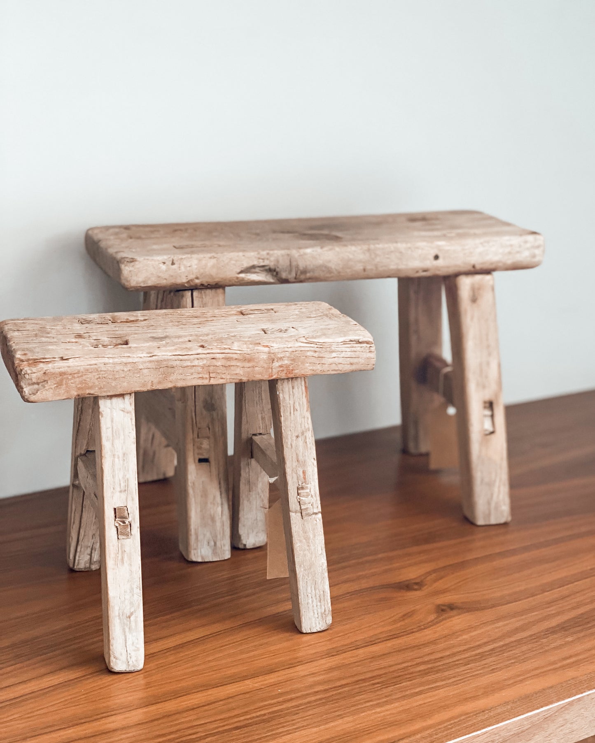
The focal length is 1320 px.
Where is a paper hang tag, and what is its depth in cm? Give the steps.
Pixel: (275, 538)
Edge pixels: (272, 485), (277, 577)
Apparent size = √((277 − 272)² + (577 − 485)²) = 92 px
True size ≈ 6.8 cm
Depth = focal length × true size ÷ apparent size = 1320 × 6.8 ÷ 92 = 97.6 cm
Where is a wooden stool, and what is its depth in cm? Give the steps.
Pixel: (338, 259)
Edge pixels: (89, 252), (495, 337)
Apparent size = √((495 − 89)² + (337 − 252)²) = 415 px
True size ≈ 34.4 cm
Depth = focal length × true size ÷ apparent size = 1320 × 34.4 ÷ 415 = 109.4 cm
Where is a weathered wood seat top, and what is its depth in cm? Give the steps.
Pixel: (312, 248)
Edge pixels: (93, 256), (543, 241)
Apparent size = √((543 − 93)² + (256 − 241)²) = 450 px
True size ≈ 36.6 cm
Depth = focal length × true size ÷ apparent size = 1320 × 36.6 ÷ 450 = 107.4 cm
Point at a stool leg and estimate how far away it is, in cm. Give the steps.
Pixel: (120, 532)
Edge pixels: (113, 397), (124, 669)
Apparent size = √((124 − 113)² + (669 − 397)²) = 272 px
True size ≈ 18.4 cm
Depth = focal length × true size ÷ apparent size = 1320 × 18.4 ÷ 272 = 89.3 cm
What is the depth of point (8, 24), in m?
1.090
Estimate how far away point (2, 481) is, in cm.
118.2
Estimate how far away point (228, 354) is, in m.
0.892
